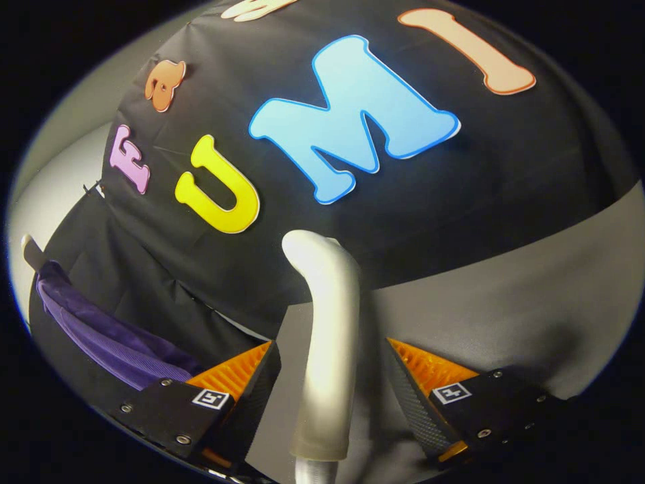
Judging from the image, how far is pixel (421, 115) from pixel (390, 210) (mm)? Format: JSON
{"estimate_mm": 238}
i need the depth for pixel (421, 115)
In mm, please. Format: JSON
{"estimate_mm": 294}
From this vantage point, how far off is pixel (198, 218) (mm)? Format: JSON
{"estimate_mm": 664}
Is pixel (146, 204) further away from the camera than pixel (194, 333)? Format: JSON
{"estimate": false}
distance camera pixel (202, 302)
In mm, please. Format: JSON
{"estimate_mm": 901}
Estimate the distance that separates pixel (198, 218) and pixel (194, 333). In mm, please. Format: JSON
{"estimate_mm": 664}
What's the range from the camera to pixel (390, 210) (mm)? Format: JSON
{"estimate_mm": 455}
Compute the norm of the vector from pixel (146, 204) to pixel (188, 153). In mm, please. Format: JSON
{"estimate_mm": 409}
